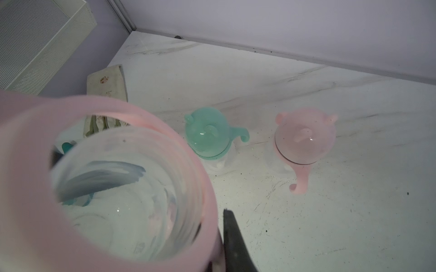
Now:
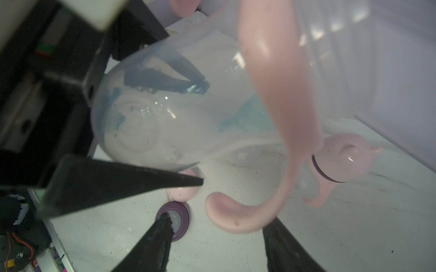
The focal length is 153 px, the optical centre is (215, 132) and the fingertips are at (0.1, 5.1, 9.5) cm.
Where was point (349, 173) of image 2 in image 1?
[315, 153]
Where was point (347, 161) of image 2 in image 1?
[307, 143]
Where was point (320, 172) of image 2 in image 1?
[289, 160]
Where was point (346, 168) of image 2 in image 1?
[308, 149]
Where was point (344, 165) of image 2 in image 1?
[305, 147]
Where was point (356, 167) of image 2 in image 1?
[318, 144]
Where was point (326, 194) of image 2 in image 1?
[306, 178]
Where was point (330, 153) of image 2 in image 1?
[286, 140]
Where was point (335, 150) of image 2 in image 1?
[290, 136]
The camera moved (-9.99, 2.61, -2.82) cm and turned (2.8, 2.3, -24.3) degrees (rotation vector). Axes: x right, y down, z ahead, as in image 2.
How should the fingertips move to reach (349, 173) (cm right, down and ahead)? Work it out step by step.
In image 1: (315, 153)
Lens distortion: small
Corrected for the turn = (315, 153) rotated by (-2.8, -2.3, 24.3) degrees = (289, 198)
Disparity in x = 289 - 349 = -60 px
Pixels from centre = 289 - 215 = 74 px
Depth = (focal length * move right - pixels from centre * move ahead) / disparity = (153 * (-9.99) - 74 * (-2.82)) / (-60) = (-1528.47 - (-208.68)) / (-60) = -1319.79 / (-60) = 22.0 cm
Right of the camera: about 19.4 cm
Down from the camera: about 5.5 cm
Offset = (right, down, depth) - fingertips = (19.4, 5.5, 22.0) - (0.1, 5.1, 9.5) = (19.3, 0.4, 12.5) cm
If I closed now, would that point be between the fingertips? no
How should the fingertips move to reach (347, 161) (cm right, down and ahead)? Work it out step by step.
In image 1: (307, 143)
Lens distortion: small
Corrected for the turn = (307, 143) rotated by (-2.8, -2.3, 24.3) degrees = (286, 185)
Disparity in x = 286 - 347 = -61 px
Pixels from centre = 286 - 215 = 71 px
Depth = (focal length * move right - pixels from centre * move ahead) / disparity = (153 * (-9.99) - 71 * (-2.82)) / (-61) = (-1528.47 - (-200.22)) / (-61) = -1328.25 / (-61) = 21.8 cm
Right of the camera: about 18.8 cm
Down from the camera: about 3.9 cm
Offset = (right, down, depth) - fingertips = (18.8, 3.9, 21.8) - (0.1, 5.1, 9.5) = (18.7, -1.2, 12.3) cm
If I closed now, would that point be between the fingertips? no
